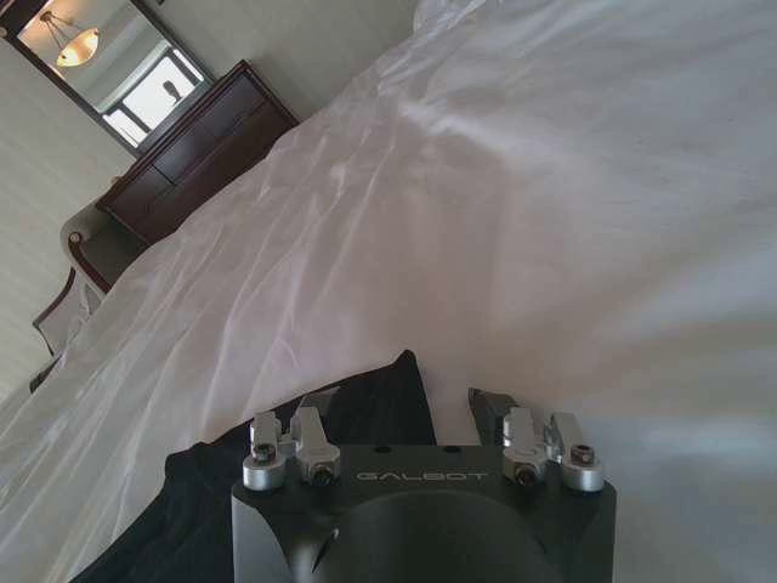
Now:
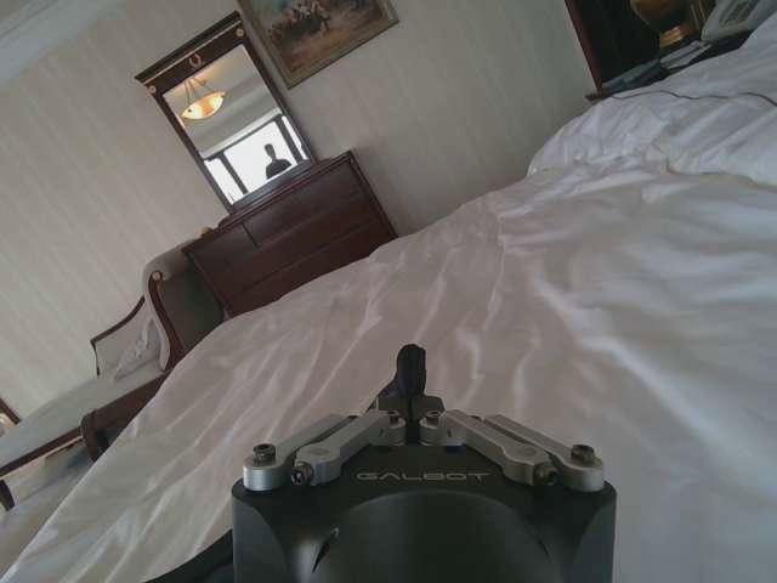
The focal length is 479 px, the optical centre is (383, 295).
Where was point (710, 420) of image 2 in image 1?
[513, 137]
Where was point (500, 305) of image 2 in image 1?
[370, 136]
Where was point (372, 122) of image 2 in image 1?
[261, 25]
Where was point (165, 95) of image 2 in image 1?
[22, 37]
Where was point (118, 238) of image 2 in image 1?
[25, 211]
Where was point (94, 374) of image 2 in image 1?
[48, 355]
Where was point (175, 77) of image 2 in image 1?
[22, 11]
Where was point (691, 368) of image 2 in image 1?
[505, 107]
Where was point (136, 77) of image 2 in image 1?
out of view
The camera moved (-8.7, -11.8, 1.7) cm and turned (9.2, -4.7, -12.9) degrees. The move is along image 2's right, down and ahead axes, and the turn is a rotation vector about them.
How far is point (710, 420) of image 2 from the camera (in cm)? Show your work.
Same point in image 1: (513, 137)
Lens distortion: small
Without the rotation = (513, 137) rotated by (-9.2, 4.7, 12.9) degrees = (574, 252)
Disparity in y = 252 - 420 = -168 px
Pixels from centre = 252 - 295 = -43 px
Depth = (focal length × move down - pixels from centre × move ahead) / disparity = (479 × (-11.8) - (-43) × 1.7) / (-168) = (-5652.2 - (-73.1)) / (-168) = -5579.1 / (-168) = 33.2 cm
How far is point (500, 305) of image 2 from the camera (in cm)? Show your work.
Same point in image 1: (370, 136)
Lens distortion: small
Without the rotation = (370, 136) rotated by (-9.2, 4.7, 12.9) degrees = (435, 222)
Disparity in y = 222 - 305 = -83 px
Pixels from centre = 222 - 295 = -73 px
Depth = (focal length × move down - pixels from centre × move ahead) / disparity = (479 × (-11.8) - (-73) × 1.7) / (-83) = (-5652.2 - (-124.1)) / (-83) = -5528.1 / (-83) = 66.6 cm
